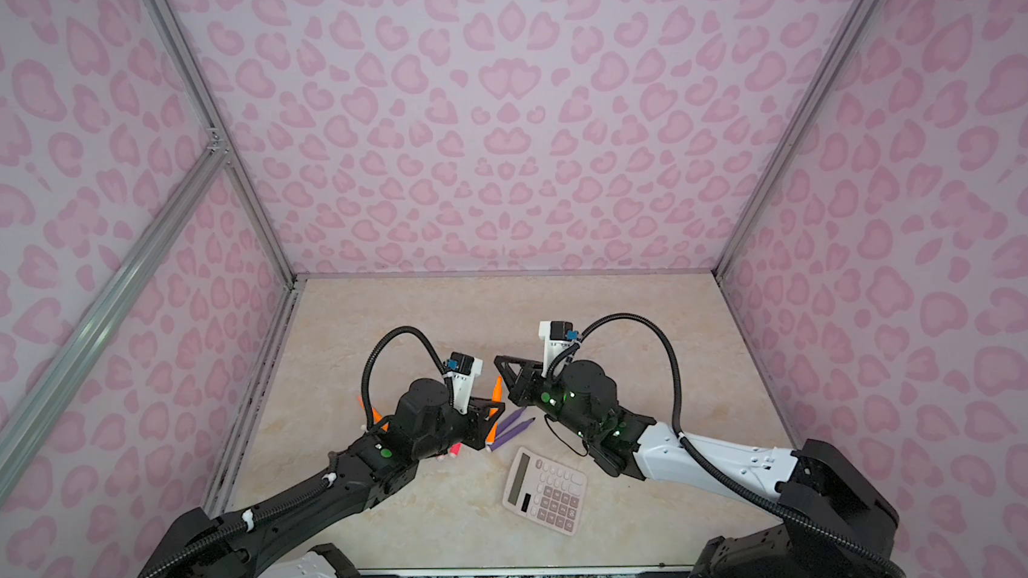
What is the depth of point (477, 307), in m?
1.165
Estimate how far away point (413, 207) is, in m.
1.112
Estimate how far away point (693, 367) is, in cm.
104.7
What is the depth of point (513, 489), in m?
0.830
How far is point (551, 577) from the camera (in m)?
0.780
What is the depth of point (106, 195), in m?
0.685
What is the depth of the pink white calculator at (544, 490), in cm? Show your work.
True span ~ 11.7 cm
Opposite edges: (532, 520), (557, 461)
Span in the image = sqrt((557 - 532)**2 + (520 - 461)**2) = 64 px
Focal length ~ 450 px
Depth = focal length * true span / span in the image = 450 * 11.7 / 64 = 82.3 cm
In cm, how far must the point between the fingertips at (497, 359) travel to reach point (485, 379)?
7.6
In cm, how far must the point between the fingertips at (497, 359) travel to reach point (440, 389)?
17.6
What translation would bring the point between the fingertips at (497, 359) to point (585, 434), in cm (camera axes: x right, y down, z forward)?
12.2, 9.6, -13.2
